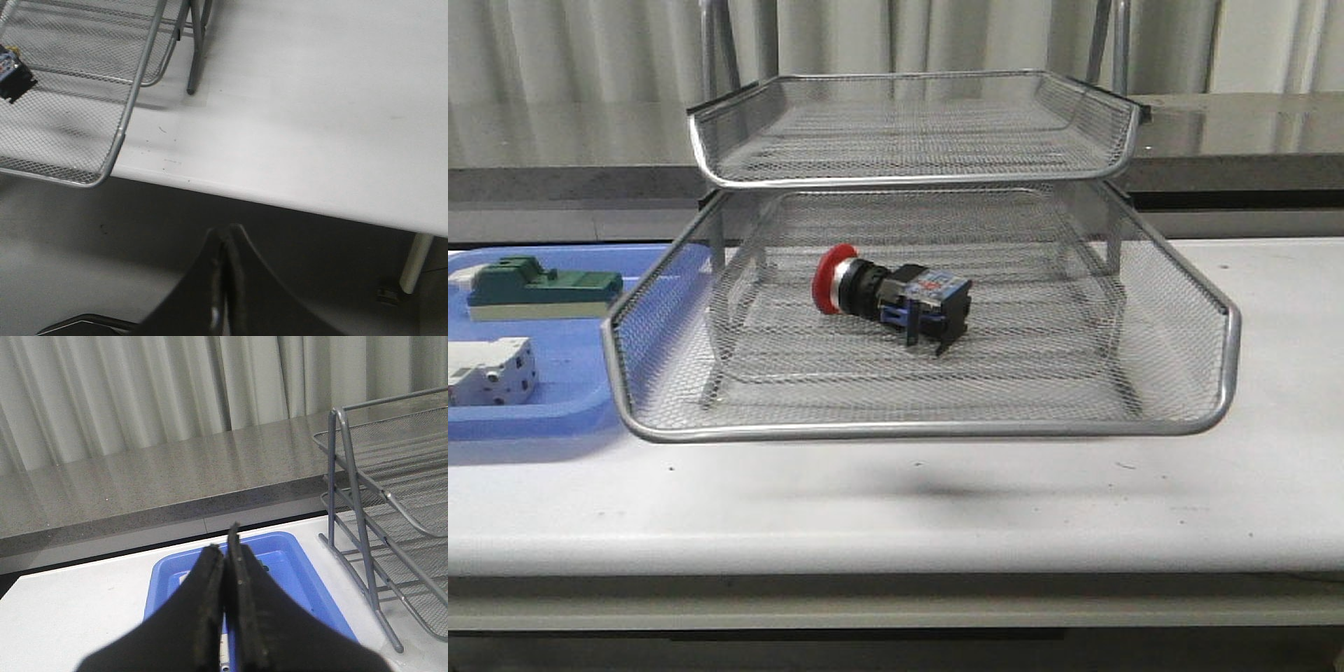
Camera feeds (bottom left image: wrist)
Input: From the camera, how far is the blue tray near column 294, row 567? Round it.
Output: 22 in
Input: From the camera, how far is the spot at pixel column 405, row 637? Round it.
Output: 17 in
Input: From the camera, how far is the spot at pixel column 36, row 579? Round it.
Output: 28 in
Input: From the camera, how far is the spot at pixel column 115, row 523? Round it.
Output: 28 in
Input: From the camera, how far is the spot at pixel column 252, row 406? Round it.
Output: 46 in
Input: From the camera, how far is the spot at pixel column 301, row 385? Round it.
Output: 45 in
